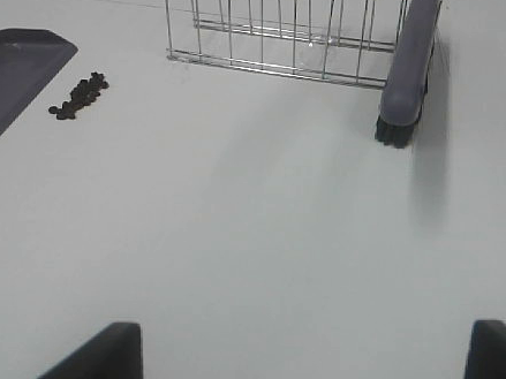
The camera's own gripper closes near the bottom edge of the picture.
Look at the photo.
what is distance of the brush at x=407, y=59 to the camera
Use a full sentence.
Answer: From the viewpoint of this photo, the brush at x=407, y=59 is 510 millimetres away.
alignment move for the brush at x=407, y=59? Use a full sentence.
Answer: Centering the claw on the brush at x=407, y=59 means moving it 100 millimetres right and 16 millimetres up.
